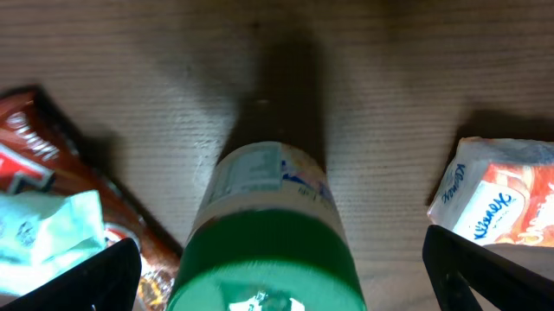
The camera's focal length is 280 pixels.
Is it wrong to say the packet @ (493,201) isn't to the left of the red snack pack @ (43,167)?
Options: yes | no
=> no
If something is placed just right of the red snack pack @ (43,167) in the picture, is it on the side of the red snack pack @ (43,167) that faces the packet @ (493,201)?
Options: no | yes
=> yes
